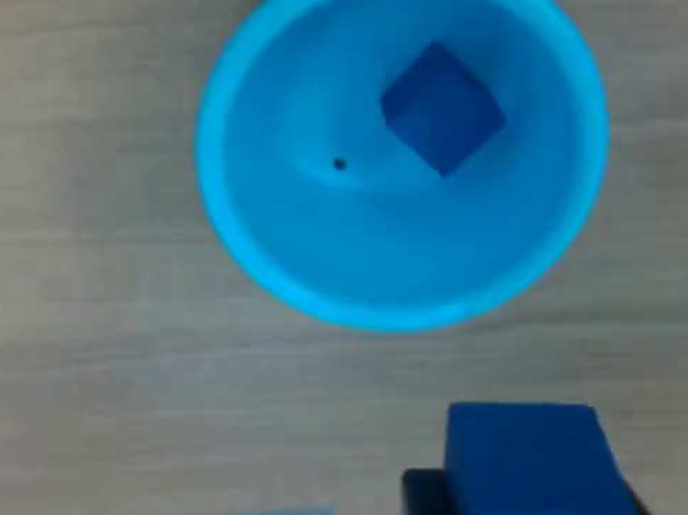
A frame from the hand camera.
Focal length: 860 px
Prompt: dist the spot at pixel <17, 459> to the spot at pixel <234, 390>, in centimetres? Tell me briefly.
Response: From the spot at pixel <17, 459> to the spot at pixel <234, 390> it is 9.6 centimetres.

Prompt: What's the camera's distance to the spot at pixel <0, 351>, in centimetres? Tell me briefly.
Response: The distance between the lens and the spot at pixel <0, 351> is 32.7 centimetres.

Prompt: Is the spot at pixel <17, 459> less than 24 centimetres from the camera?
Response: no

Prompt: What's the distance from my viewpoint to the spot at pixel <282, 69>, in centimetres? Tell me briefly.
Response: The camera sees the spot at pixel <282, 69> at a depth of 25.9 centimetres.

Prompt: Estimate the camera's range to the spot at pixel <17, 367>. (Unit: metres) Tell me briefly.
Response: The spot at pixel <17, 367> appears at a camera distance of 0.331 metres.

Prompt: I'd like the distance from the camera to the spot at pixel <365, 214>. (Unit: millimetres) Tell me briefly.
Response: In camera coordinates, the spot at pixel <365, 214> has a depth of 277 millimetres.

